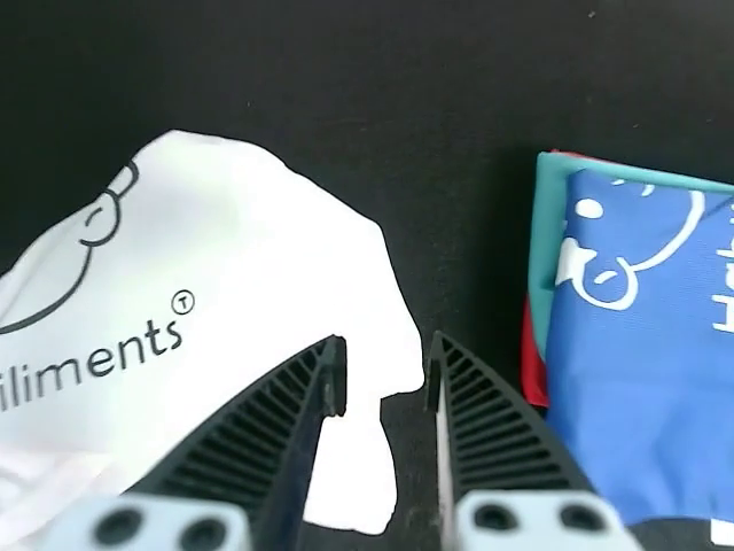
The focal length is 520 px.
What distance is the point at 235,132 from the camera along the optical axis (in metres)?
0.316

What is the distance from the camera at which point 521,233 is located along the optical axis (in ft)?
1.000

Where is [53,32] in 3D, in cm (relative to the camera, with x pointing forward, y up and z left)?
(33.0, 14.9, 19.5)

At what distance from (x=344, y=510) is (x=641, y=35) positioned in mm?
335

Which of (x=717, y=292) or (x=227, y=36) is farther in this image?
(x=227, y=36)

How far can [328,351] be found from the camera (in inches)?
5.06

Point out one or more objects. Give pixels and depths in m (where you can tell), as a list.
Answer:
- folded blue shirt (642,344): 0.233 m
- white shirt (207,333)

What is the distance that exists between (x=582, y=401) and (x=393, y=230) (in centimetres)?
13.6

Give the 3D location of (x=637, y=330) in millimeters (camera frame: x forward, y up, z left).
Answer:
(234, -28, -123)

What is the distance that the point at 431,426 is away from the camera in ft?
0.935

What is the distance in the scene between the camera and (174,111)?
0.319m

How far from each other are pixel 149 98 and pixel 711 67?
34.9cm

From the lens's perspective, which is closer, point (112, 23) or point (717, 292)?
point (717, 292)

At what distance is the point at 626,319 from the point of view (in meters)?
0.234

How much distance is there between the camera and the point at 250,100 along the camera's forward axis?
0.321m

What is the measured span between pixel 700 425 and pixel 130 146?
1.093 feet

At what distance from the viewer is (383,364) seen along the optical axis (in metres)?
0.287
